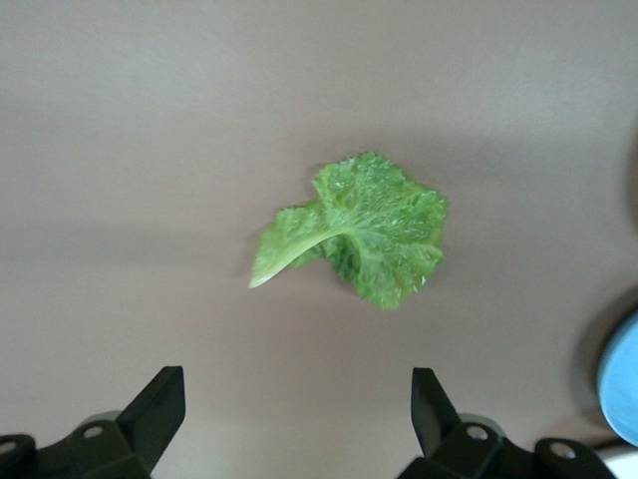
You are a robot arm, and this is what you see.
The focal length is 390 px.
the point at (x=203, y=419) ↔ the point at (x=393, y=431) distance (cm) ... 20.0
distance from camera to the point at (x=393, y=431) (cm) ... 41.2
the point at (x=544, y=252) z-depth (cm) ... 35.0
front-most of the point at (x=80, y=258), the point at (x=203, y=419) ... point at (x=80, y=258)
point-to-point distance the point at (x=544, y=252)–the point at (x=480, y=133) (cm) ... 12.8
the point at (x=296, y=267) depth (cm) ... 34.6
